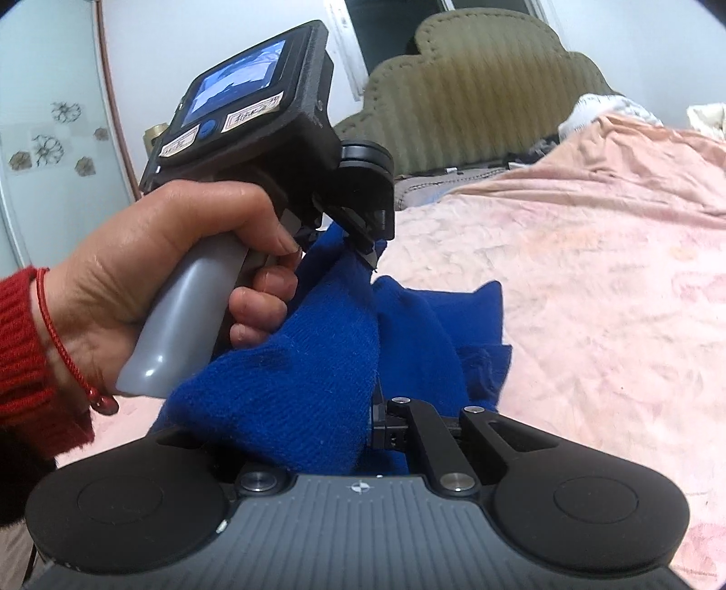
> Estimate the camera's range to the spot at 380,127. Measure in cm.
128.0 centimeters
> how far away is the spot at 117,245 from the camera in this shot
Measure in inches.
4.0 inches
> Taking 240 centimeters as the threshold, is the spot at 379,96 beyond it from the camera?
No
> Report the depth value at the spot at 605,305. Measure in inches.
8.5 inches
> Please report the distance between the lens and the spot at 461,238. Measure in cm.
41.4 centimeters
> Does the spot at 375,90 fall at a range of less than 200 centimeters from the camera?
Yes
